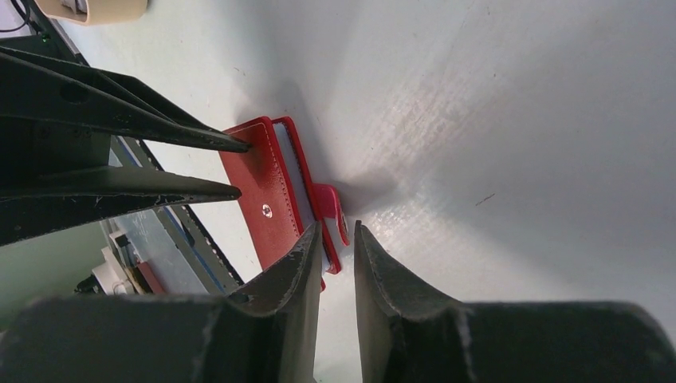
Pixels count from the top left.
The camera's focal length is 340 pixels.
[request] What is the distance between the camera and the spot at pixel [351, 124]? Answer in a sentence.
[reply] The spot at pixel [351, 124] sits about 163 mm away.
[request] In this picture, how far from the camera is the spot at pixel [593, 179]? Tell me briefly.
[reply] Roughly 102 mm.
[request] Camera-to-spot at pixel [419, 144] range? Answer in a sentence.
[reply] It's about 140 mm away.
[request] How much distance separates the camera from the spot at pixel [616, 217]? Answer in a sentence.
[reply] The spot at pixel [616, 217] sits about 102 mm away.
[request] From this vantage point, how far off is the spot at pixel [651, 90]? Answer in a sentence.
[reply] That's 85 mm.
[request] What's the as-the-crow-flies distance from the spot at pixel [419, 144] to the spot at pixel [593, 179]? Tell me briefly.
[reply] Around 60 mm.
